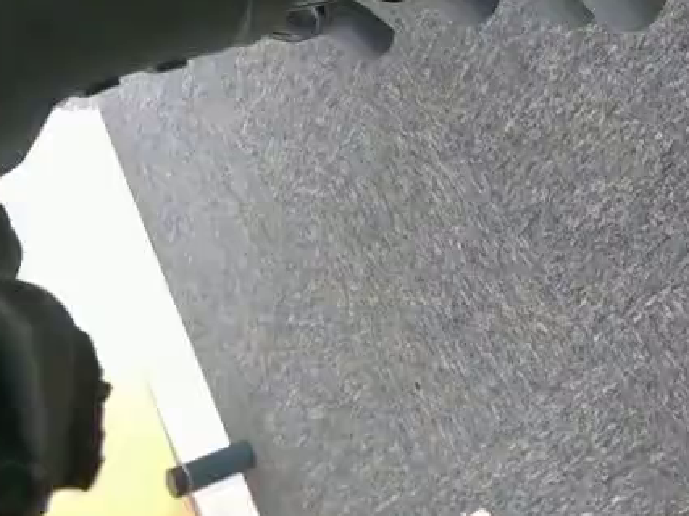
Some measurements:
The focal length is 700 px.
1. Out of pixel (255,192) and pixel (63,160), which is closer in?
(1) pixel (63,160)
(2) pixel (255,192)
2
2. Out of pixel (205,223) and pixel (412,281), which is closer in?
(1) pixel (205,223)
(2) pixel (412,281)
2
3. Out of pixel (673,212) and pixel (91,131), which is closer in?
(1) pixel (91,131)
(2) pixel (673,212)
2
